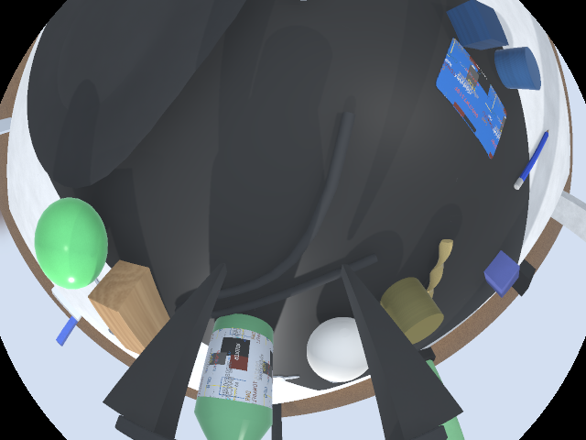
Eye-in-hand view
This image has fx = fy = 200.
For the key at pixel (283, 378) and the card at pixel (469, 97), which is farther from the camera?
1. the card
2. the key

2. the key

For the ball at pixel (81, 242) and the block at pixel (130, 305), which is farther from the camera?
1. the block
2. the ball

1. the block

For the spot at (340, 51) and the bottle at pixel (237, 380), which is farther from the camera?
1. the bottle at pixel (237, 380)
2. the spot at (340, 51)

1. the bottle at pixel (237, 380)

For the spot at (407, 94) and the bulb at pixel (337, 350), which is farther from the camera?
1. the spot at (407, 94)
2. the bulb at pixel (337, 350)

2. the bulb at pixel (337, 350)

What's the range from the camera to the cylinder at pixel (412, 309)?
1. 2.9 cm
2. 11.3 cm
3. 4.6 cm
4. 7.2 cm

2. 11.3 cm

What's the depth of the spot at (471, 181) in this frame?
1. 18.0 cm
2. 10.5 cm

2. 10.5 cm

